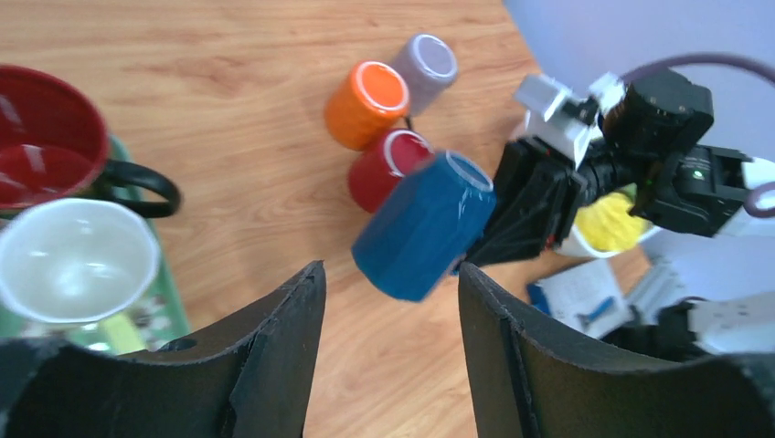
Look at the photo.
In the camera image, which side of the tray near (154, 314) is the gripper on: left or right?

right

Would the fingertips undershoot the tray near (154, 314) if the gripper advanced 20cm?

no

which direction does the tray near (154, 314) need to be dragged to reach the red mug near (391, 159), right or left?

right

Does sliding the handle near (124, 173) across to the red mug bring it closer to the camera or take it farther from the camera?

farther

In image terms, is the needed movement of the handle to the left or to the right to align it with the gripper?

right

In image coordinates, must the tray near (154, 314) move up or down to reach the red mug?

up

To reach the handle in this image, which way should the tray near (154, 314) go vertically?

up

